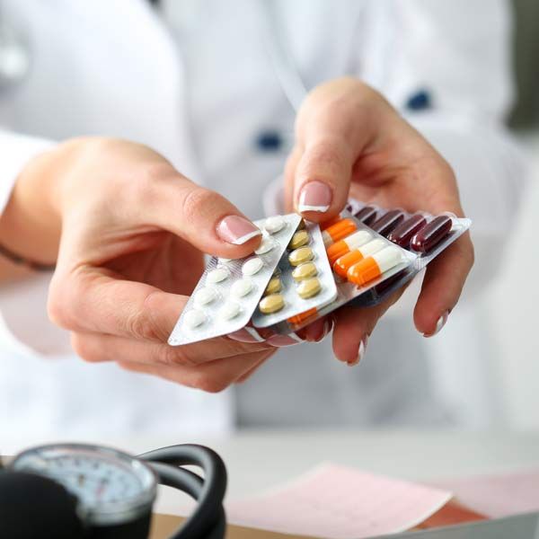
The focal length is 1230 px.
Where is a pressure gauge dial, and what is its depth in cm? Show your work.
Location: (96, 480)
Edges: (21, 453), (152, 503)
Size in pixels = sqrt((152 - 21)**2 + (503 - 453)**2) = 140 px
Physical size ~ 4.5 cm
Depth = focal length * physical size / size in pixels = 1230 * 4.5 / 140 = 39.5 cm
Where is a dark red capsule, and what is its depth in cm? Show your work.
Location: (432, 234)
Edges: (413, 249), (451, 218)
Size in pixels = sqrt((451 - 413)**2 + (249 - 218)**2) = 49 px
Physical size ~ 1.9 cm
Depth = focal length * physical size / size in pixels = 1230 * 1.9 / 49 = 47.7 cm
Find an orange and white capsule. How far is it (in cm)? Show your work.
Location: (374, 266)
Edges: (349, 279), (400, 251)
Size in pixels = sqrt((400 - 349)**2 + (279 - 251)**2) = 58 px
Physical size ~ 2.2 cm
Depth = focal length * physical size / size in pixels = 1230 * 2.2 / 58 = 46.7 cm
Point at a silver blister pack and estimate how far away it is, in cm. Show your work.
Location: (234, 286)
Edges: (177, 345), (297, 215)
Size in pixels = sqrt((297 - 177)**2 + (345 - 215)**2) = 177 px
Physical size ~ 6.9 cm
Depth = focal length * physical size / size in pixels = 1230 * 6.9 / 177 = 47.9 cm
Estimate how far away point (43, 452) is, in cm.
39.6
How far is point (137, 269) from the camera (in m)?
0.574
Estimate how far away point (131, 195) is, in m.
0.533
